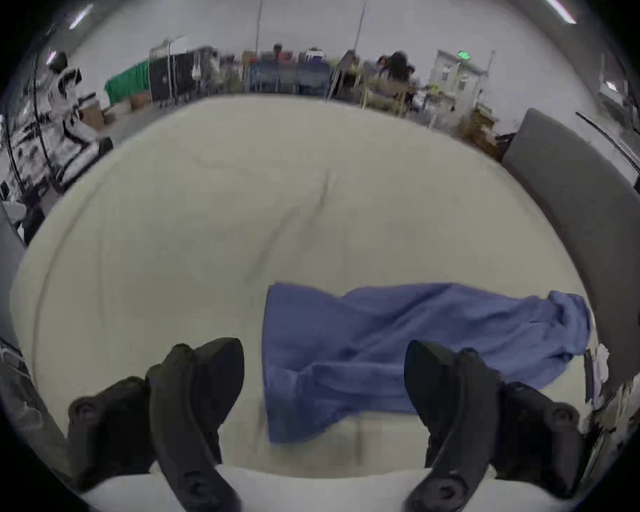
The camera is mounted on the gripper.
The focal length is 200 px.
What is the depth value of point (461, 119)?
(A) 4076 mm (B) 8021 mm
(A)
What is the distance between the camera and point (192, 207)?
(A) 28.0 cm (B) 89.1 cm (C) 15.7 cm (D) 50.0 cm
(A)
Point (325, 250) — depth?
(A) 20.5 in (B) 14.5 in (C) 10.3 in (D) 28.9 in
(C)
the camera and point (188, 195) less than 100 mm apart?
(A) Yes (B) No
(B)
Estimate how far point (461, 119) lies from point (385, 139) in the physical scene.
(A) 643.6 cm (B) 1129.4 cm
(A)
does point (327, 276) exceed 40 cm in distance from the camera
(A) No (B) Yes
(A)
